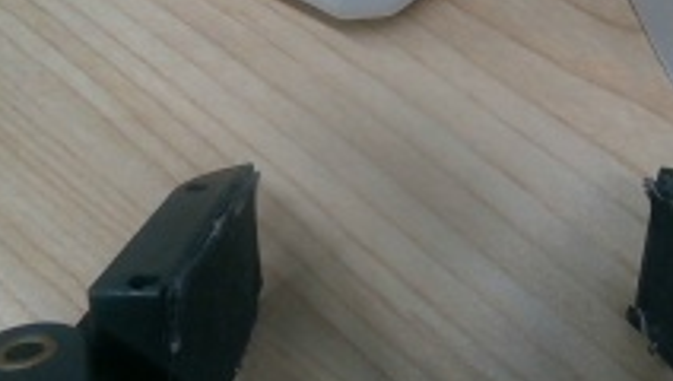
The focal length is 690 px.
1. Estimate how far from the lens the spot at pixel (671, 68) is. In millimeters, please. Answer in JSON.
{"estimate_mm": 125}
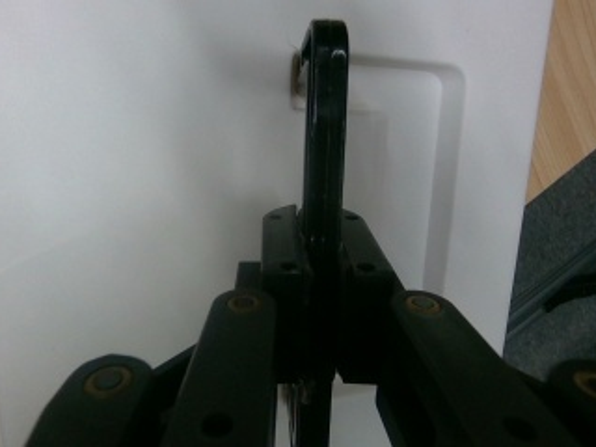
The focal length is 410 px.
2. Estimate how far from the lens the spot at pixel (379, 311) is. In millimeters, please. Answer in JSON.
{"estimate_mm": 80}
